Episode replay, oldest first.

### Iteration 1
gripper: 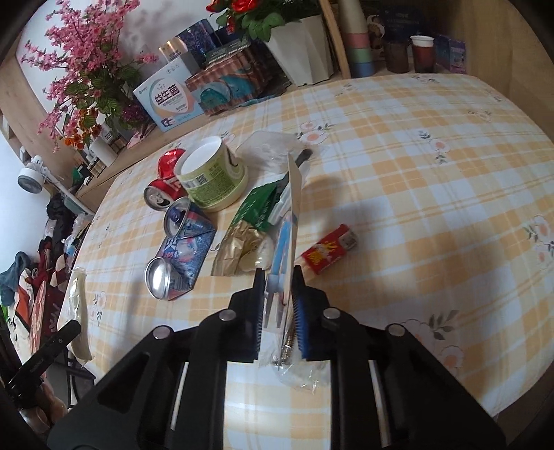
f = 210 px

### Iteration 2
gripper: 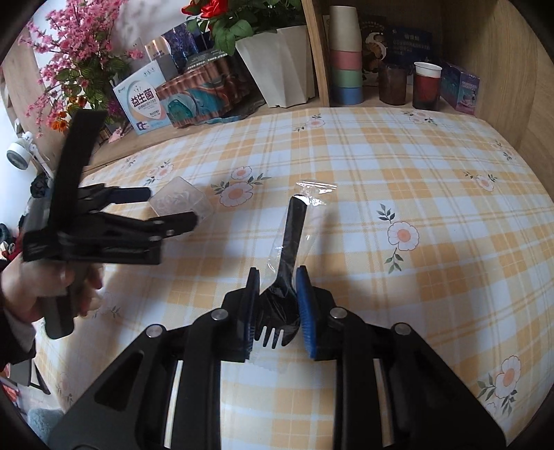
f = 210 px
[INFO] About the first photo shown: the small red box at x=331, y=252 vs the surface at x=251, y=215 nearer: the small red box at x=331, y=252
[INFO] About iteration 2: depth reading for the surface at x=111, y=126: 895 mm
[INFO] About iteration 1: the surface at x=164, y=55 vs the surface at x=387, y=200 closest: the surface at x=387, y=200
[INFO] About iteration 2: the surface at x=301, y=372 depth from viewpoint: 115 mm
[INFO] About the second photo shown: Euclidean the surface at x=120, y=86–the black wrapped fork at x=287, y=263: 839 mm
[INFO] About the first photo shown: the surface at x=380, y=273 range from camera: 153 mm
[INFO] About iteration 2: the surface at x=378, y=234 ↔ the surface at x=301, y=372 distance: 126 mm
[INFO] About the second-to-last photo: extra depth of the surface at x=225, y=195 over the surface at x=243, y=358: 188 mm
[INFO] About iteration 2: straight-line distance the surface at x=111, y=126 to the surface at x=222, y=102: 1007 mm
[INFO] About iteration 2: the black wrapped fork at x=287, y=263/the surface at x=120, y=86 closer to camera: the black wrapped fork at x=287, y=263
